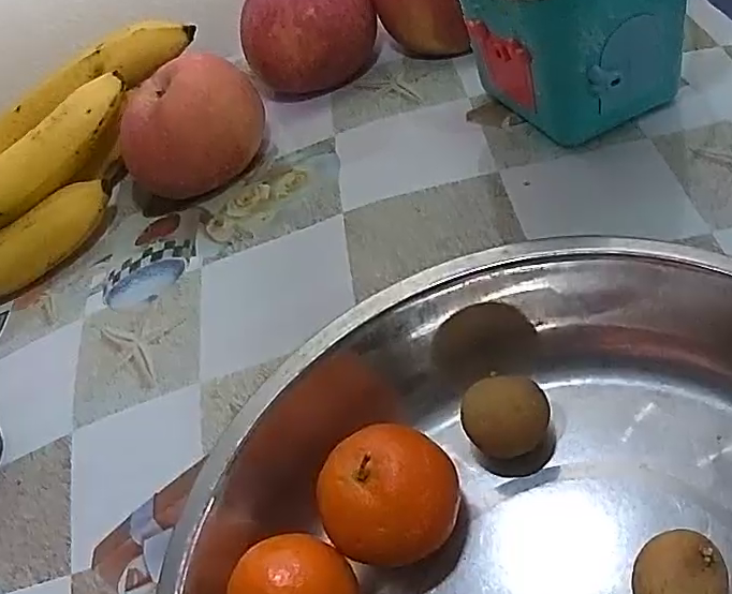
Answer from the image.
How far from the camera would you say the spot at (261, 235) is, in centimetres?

29.1 cm

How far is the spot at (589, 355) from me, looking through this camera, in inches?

7.7 in

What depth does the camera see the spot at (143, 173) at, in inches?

12.1 in

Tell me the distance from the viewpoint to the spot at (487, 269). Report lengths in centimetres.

19.7 cm

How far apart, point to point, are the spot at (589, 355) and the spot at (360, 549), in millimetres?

92 mm

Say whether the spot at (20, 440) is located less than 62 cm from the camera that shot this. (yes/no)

yes

